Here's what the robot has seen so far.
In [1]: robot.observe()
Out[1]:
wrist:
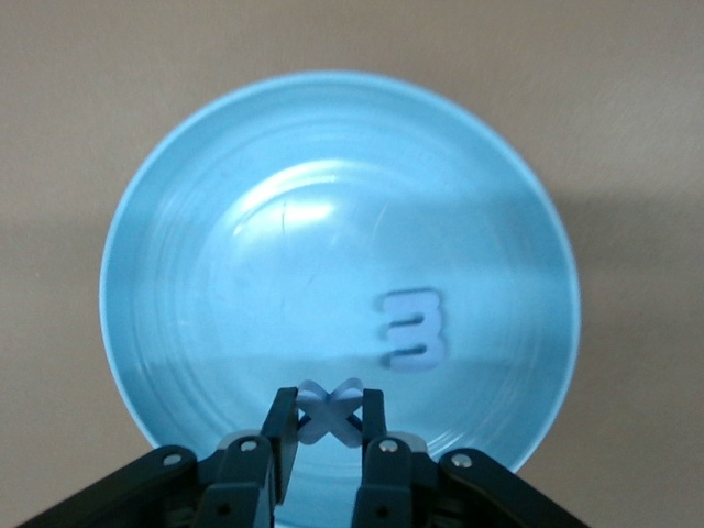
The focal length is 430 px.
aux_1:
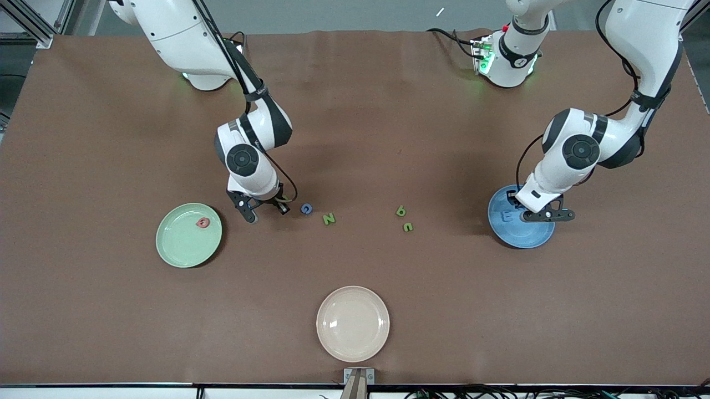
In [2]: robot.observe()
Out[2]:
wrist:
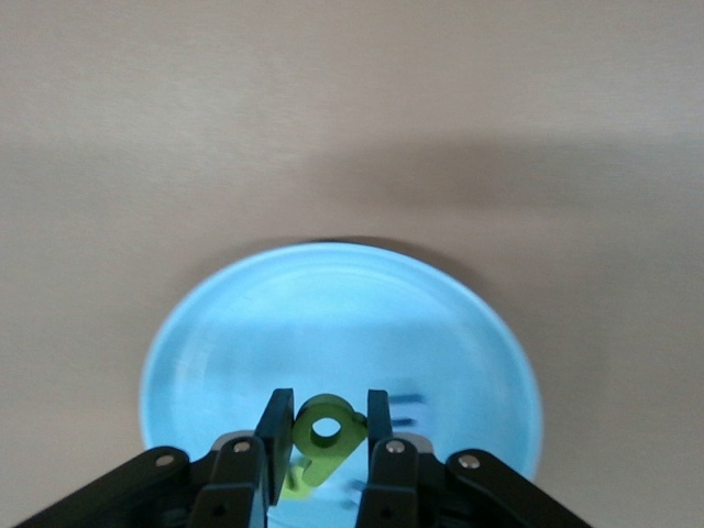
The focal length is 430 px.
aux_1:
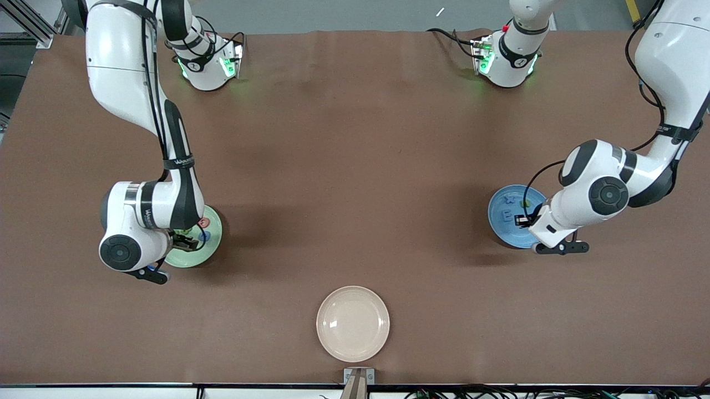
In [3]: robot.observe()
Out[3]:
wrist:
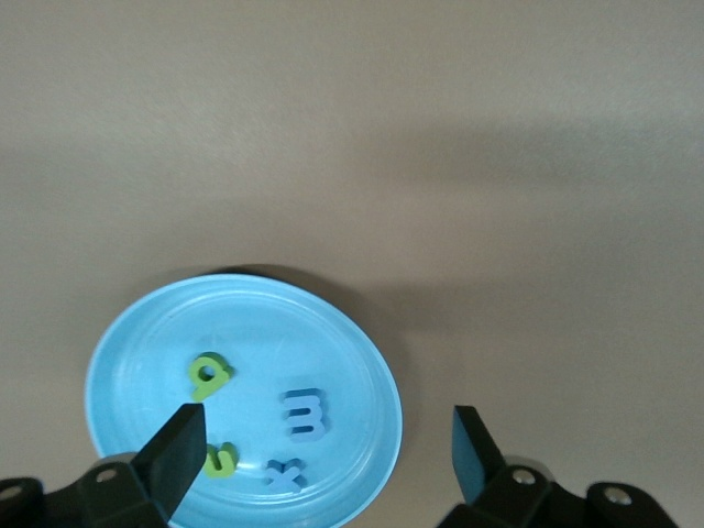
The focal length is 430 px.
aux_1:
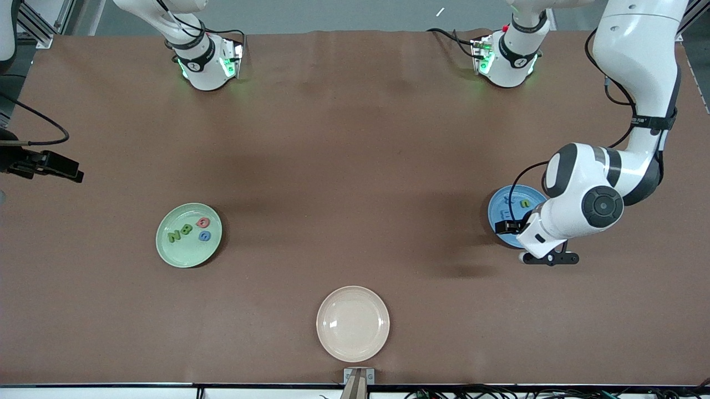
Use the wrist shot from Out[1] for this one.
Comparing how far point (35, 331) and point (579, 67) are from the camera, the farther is point (35, 331).
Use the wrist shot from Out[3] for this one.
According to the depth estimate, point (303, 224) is 25.8 cm from the camera.
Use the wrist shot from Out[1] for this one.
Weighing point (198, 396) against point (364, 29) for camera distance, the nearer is point (364, 29).
